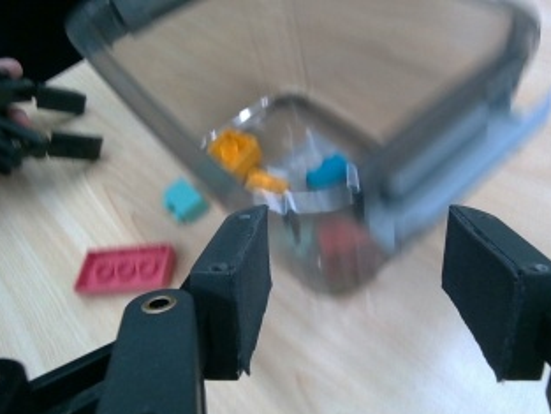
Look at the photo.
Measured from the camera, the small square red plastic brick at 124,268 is 10.4 in away.
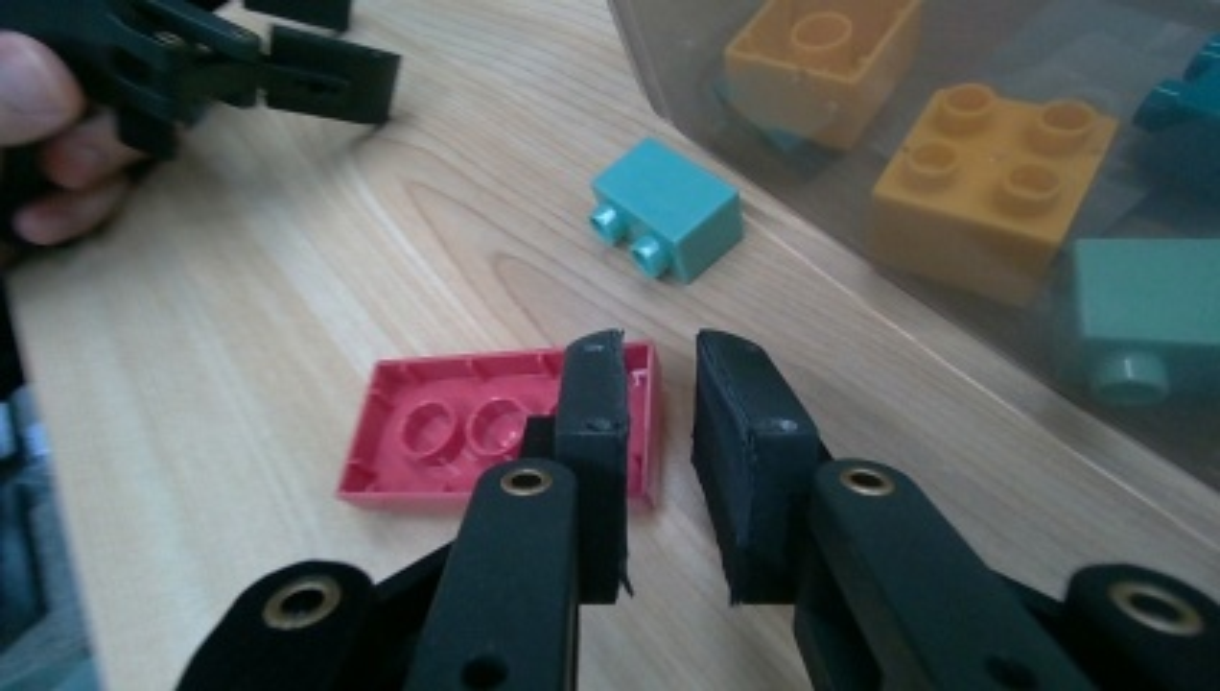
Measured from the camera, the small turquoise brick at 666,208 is 5.5 in away.
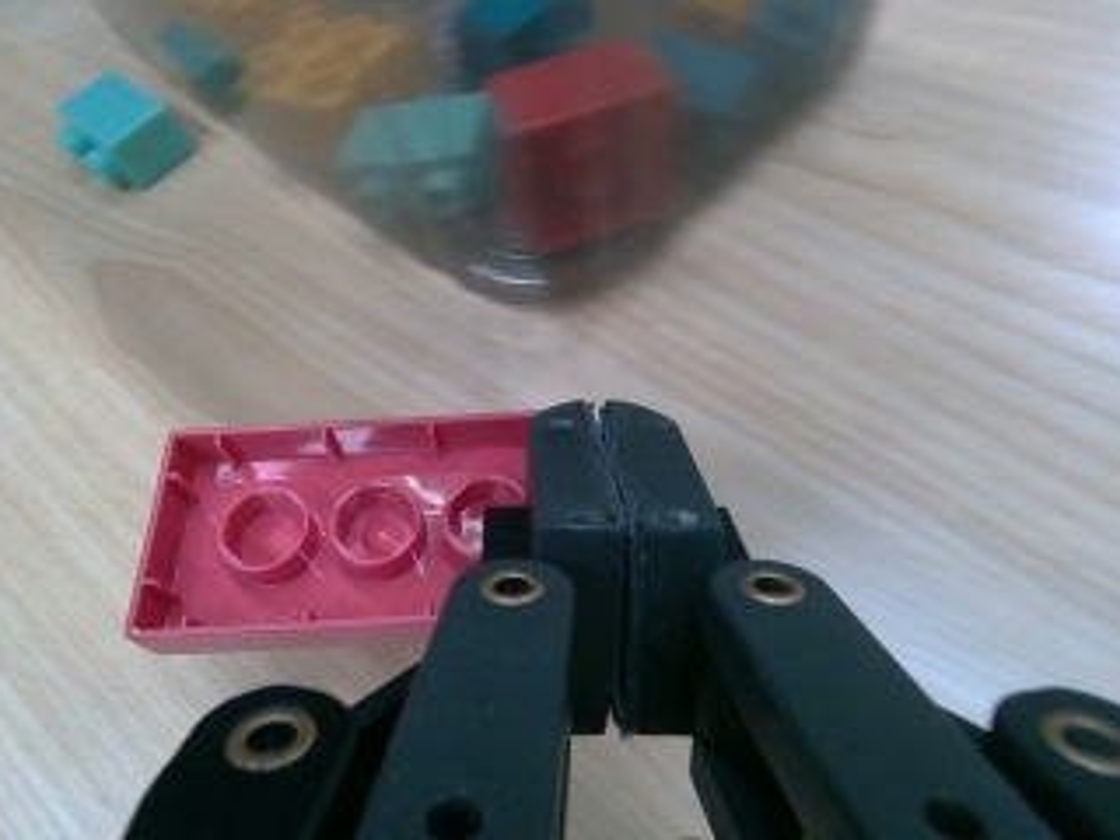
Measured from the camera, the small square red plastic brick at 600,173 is 6.1 in away.
